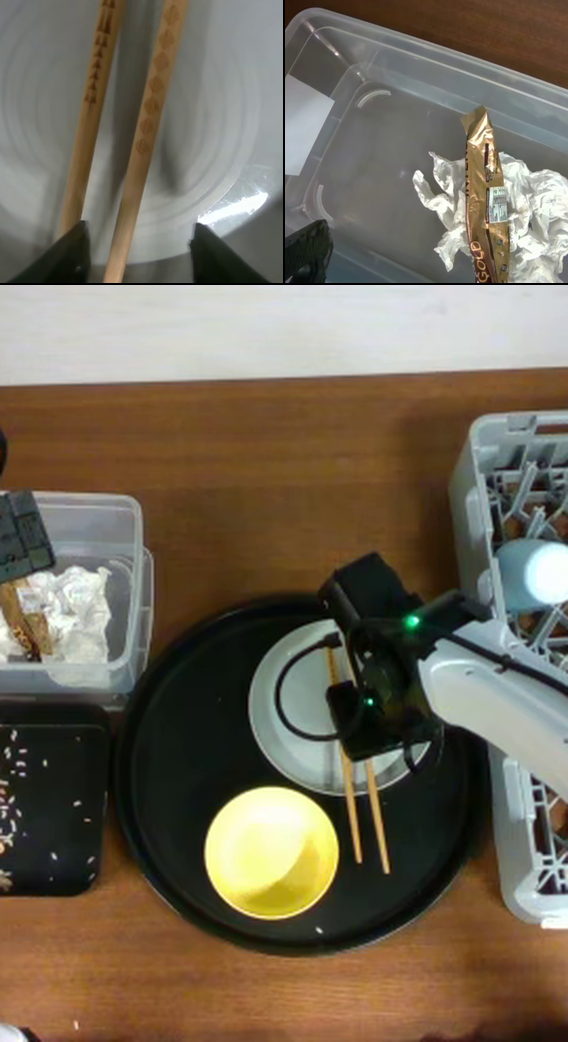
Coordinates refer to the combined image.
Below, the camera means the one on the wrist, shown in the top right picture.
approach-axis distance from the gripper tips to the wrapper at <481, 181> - 4.1 inches
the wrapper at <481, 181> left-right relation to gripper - Right
